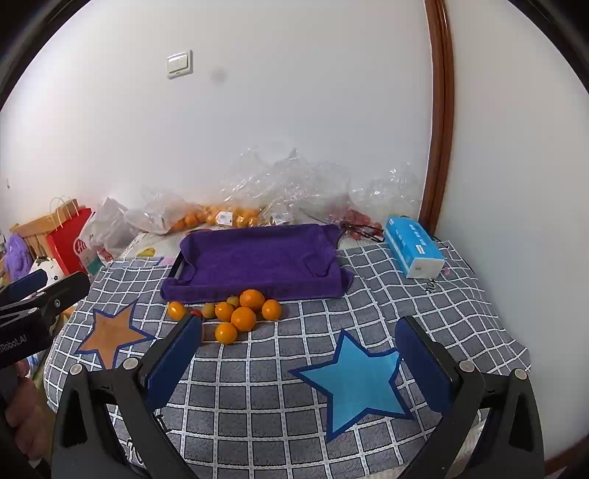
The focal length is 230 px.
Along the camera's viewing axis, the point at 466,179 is 49.0 cm out.
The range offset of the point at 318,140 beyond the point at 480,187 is 16.1 cm.
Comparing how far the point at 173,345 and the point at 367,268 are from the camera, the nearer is the point at 173,345.
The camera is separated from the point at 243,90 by 50.7 cm.
